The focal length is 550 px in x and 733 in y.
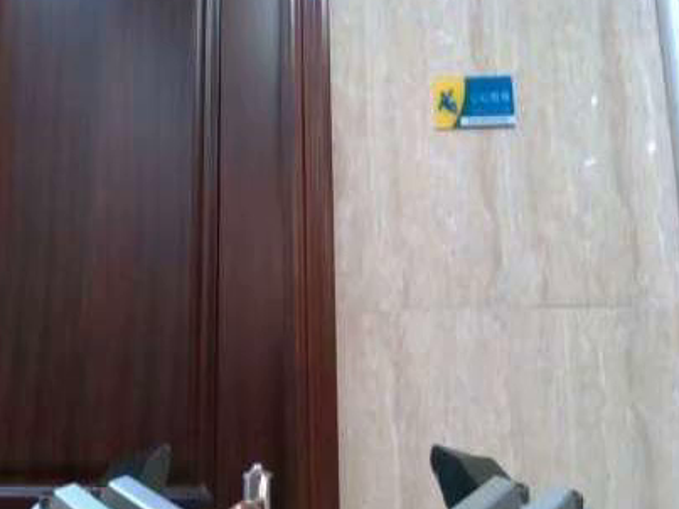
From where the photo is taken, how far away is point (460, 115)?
806mm

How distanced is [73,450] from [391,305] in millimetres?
459

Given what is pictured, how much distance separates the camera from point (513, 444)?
73.5 cm

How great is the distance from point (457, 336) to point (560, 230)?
18.5 cm

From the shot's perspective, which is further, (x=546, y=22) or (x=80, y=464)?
(x=546, y=22)

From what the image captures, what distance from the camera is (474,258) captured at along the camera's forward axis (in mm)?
770

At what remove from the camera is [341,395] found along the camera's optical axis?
715 millimetres

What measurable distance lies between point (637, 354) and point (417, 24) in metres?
0.454

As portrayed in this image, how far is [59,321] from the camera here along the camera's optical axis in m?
0.732

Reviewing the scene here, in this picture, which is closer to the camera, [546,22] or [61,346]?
[61,346]

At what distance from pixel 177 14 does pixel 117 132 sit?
0.168 meters

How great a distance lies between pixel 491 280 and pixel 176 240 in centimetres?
43.9

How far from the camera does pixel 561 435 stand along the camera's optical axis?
74.1 centimetres

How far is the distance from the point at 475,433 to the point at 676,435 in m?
0.261

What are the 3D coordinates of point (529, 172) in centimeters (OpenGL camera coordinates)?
(26.2, 8.5, -80.2)

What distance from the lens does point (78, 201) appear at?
764mm

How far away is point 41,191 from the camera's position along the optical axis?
76.2cm

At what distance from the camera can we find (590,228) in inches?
31.39

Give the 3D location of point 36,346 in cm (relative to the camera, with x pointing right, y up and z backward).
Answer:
(-42.7, -9.6, -72.3)

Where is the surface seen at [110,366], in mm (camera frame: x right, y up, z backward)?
(-320, -117, -730)
